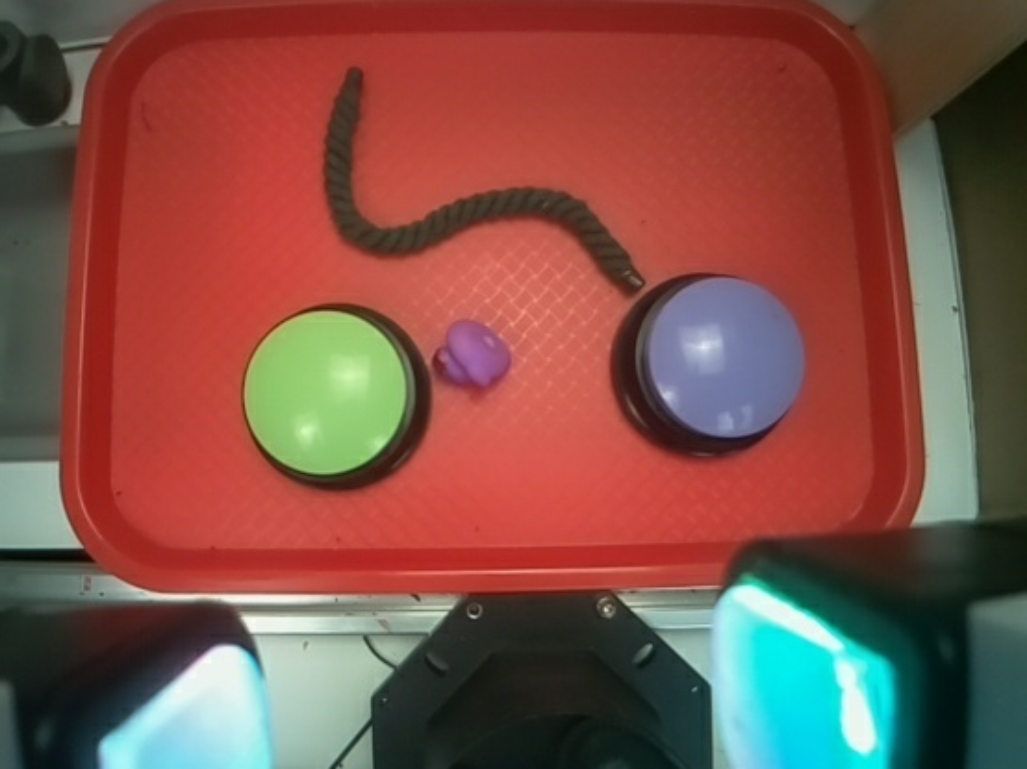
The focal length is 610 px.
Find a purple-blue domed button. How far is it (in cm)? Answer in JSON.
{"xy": [718, 358], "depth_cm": 26.5}
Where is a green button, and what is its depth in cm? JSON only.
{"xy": [323, 393], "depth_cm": 26.5}
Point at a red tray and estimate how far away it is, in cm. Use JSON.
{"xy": [822, 189], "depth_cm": 31.3}
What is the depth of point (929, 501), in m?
0.305
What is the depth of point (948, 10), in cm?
25.0
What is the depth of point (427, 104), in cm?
31.0
